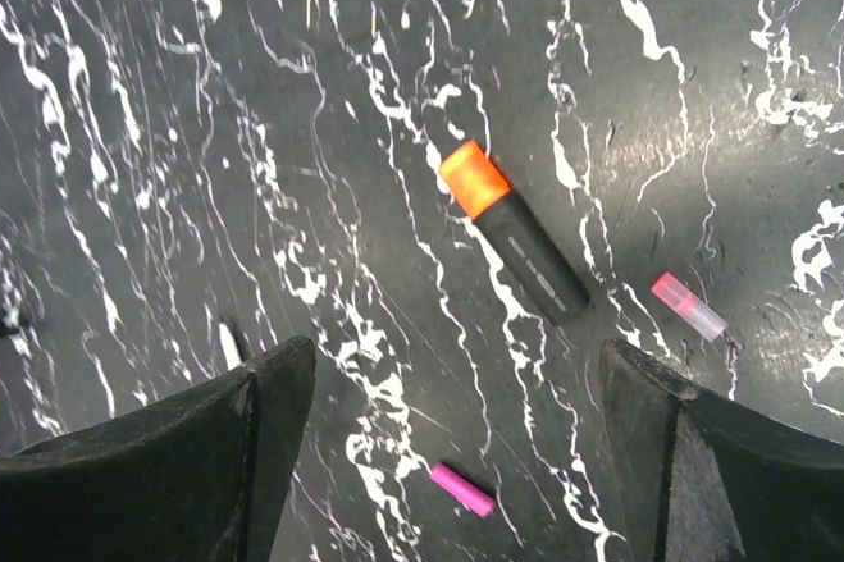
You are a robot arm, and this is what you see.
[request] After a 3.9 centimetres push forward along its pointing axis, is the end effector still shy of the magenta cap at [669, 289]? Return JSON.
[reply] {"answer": true}
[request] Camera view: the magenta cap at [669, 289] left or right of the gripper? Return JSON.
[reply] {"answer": "right"}
